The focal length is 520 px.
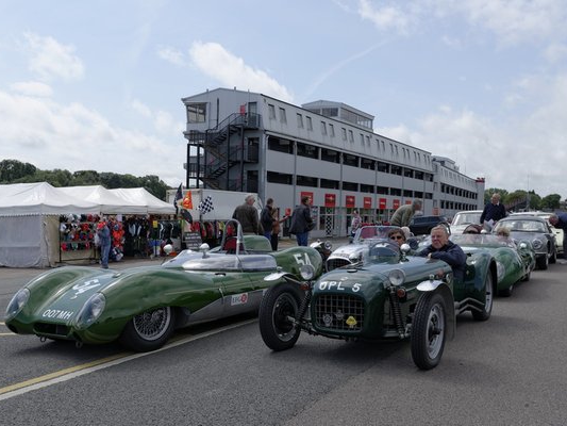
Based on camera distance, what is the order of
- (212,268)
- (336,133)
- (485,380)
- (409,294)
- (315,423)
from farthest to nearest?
(336,133), (212,268), (409,294), (485,380), (315,423)

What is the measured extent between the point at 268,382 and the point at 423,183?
68.9 meters

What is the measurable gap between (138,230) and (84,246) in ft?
9.42

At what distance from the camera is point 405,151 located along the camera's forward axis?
63712mm

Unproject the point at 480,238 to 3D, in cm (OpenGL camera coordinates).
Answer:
(388, -49, -1017)

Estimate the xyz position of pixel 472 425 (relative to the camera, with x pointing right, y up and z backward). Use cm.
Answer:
(128, -144, -350)

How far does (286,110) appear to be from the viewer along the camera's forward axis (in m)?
41.1

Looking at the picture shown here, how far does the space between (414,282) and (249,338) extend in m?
2.04

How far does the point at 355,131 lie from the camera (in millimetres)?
51332

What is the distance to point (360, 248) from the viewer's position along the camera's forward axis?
1013cm

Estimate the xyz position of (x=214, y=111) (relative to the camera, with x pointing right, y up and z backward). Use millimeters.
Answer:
(-5415, 7963, -40713)

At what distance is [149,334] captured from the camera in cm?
553

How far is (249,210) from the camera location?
12139 mm

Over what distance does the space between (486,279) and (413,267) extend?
2019 mm

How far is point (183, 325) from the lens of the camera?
585cm

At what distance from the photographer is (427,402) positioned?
395 cm

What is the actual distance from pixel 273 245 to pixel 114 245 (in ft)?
23.4

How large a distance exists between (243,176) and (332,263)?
96.2 ft

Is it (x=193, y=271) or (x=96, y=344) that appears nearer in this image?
(x=96, y=344)

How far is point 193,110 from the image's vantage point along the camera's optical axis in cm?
4199

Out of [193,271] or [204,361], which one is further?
[193,271]

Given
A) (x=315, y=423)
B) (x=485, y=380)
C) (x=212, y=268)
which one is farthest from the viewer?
(x=212, y=268)

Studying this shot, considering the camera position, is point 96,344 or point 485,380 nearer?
point 485,380
